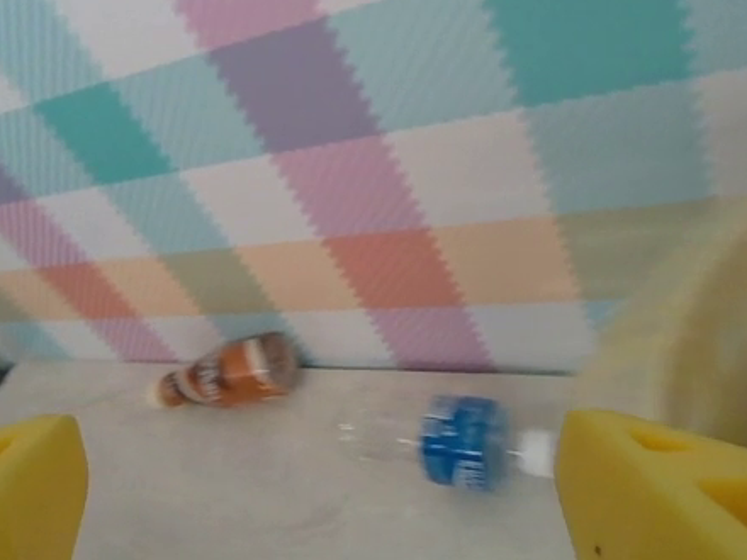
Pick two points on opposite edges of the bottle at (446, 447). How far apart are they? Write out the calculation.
Actual size ≈ 6.0 cm
Edge pixels: (446, 396), (446, 484)
Apparent size = 484 − 396 = 88 px
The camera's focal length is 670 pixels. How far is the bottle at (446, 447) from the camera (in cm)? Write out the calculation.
Depth = focal length × actual size / apparent size = 670 × 6.0 / 88 = 45.7 cm
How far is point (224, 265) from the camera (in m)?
0.585
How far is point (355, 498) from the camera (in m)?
0.530
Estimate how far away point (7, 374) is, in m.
0.913
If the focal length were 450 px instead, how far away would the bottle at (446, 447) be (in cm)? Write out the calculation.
Depth = focal length × actual size / apparent size = 450 × 6.0 / 88 = 30.7 cm
